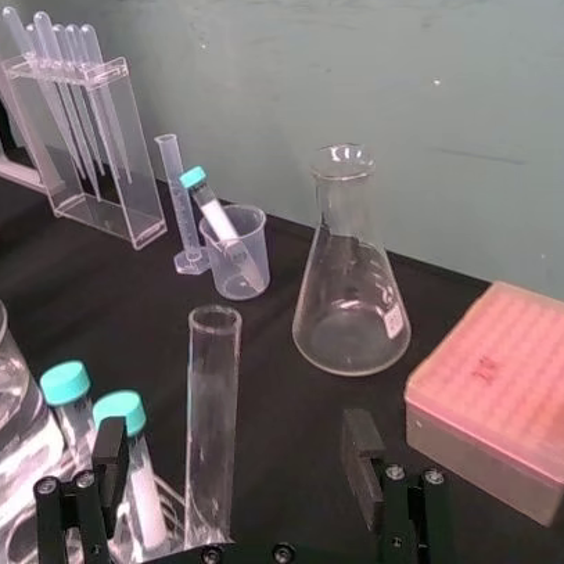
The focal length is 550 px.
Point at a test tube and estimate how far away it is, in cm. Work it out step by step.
Position in the image: (215, 324)
Opposite edges: (187, 427), (234, 428)
Apparent span = √((234 - 187)² + (428 - 427)²) = 47 px
True span ≈ 1.7 cm
Distance = focal length × true span / apparent span = 550 × 1.7 / 47 = 19.9 cm
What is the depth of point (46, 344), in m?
0.477
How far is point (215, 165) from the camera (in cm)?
104.5
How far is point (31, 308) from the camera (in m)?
0.524
